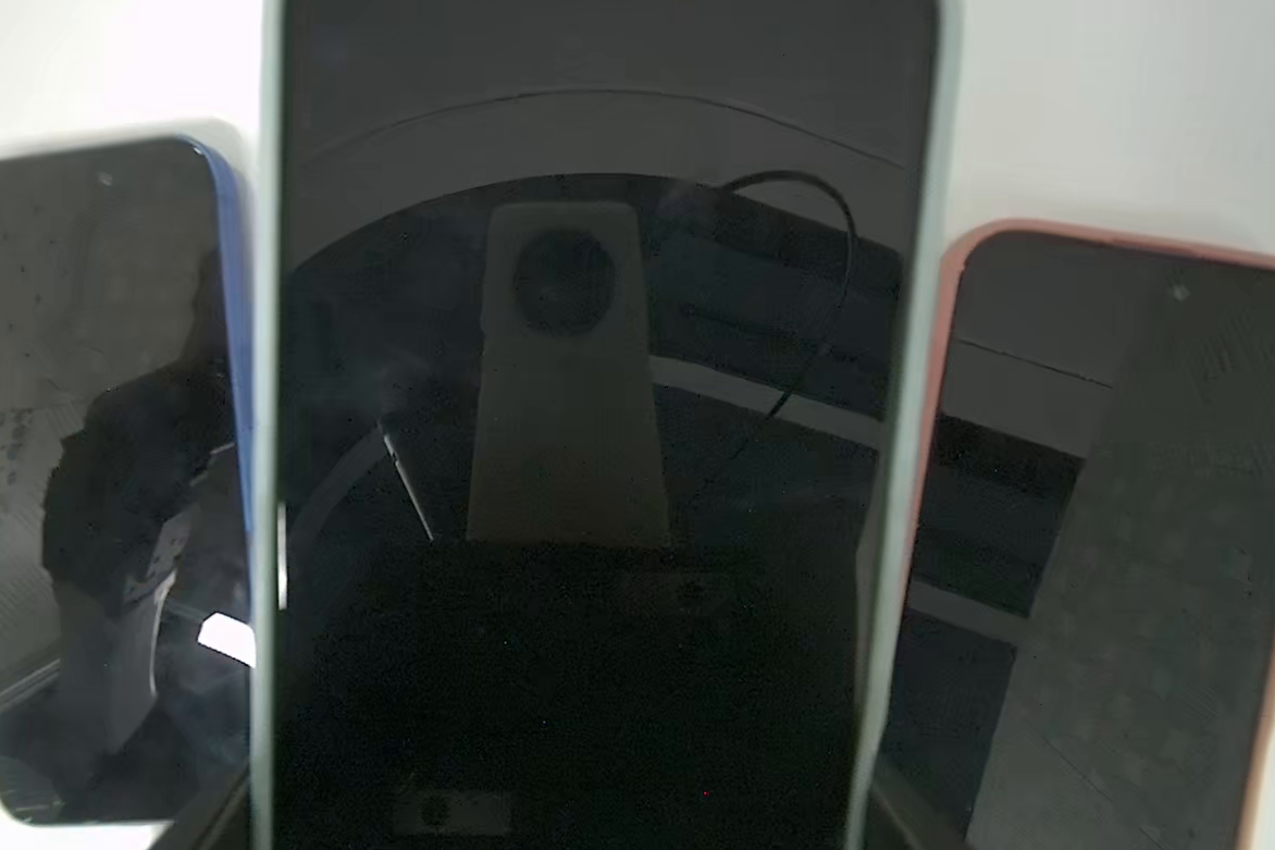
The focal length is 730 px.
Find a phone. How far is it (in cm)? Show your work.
Location: (603, 200)
Opposite edges: (269, 451), (909, 481)
Size in the image = sqrt((909 - 269)^2 + (481 - 451)^2) = 641 px
Physical size: about 7.1 cm
Depth = focal length * physical size / size in the image = 730 * 7.1 / 641 = 8.1 cm
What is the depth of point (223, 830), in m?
0.081
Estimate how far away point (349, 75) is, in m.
0.077
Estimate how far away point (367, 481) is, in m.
0.081
